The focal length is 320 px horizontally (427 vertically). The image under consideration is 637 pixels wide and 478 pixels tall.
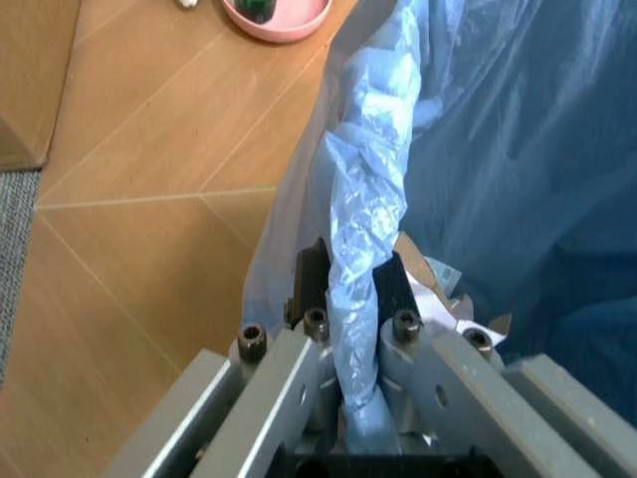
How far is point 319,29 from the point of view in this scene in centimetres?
57.7

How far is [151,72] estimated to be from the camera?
1.594ft

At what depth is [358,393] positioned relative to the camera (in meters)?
0.090

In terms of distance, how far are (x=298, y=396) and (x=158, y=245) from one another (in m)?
0.379

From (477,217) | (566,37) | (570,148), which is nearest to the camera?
(566,37)

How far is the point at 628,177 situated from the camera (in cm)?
17.7

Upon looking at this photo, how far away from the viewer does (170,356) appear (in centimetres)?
36.4

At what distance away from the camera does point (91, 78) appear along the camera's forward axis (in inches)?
18.29

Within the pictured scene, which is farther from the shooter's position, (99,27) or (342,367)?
(99,27)

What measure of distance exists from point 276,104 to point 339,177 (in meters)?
0.438

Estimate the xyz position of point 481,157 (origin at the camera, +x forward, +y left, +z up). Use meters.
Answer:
(0.215, -0.112, 0.042)

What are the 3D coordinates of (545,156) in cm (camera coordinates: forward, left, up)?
(20.1, -14.6, 3.9)

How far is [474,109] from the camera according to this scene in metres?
0.201

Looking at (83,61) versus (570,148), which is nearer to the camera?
(570,148)

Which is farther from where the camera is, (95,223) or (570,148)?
(95,223)

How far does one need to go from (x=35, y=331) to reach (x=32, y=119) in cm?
19.0

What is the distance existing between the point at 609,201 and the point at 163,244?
42.8 centimetres

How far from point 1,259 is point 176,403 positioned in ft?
1.473

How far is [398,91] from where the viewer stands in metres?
0.107

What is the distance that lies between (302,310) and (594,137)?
0.195 m

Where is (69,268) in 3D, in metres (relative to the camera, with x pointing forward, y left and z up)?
(0.376, 0.295, -0.026)

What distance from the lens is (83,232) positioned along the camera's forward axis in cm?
39.2

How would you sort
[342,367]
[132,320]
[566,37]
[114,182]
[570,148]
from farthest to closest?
1. [114,182]
2. [132,320]
3. [570,148]
4. [566,37]
5. [342,367]
